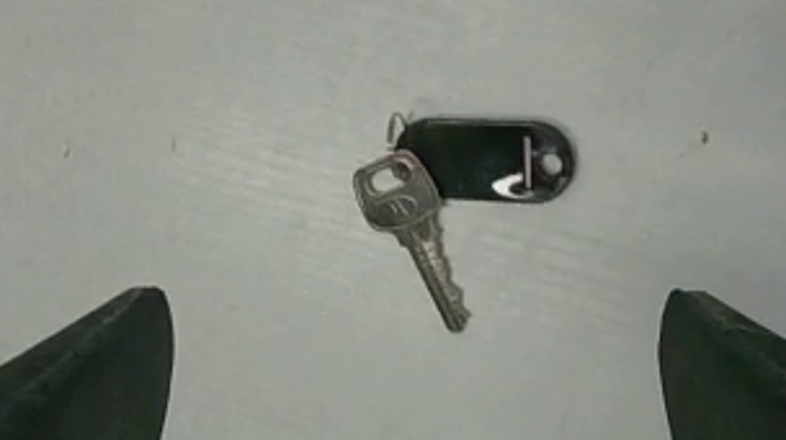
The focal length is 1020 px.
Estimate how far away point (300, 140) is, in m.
0.286
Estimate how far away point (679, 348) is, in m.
0.138
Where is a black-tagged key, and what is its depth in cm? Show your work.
Position in the image: (480, 160)
Endpoints: (421, 160), (575, 160)
Size in the image = 575 - 421 = 154 px
True size ≈ 4.1 cm
Distance = focal length · true size / size in the image = 1020 · 4.1 / 154 = 27.2 cm
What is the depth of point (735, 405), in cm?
11.3
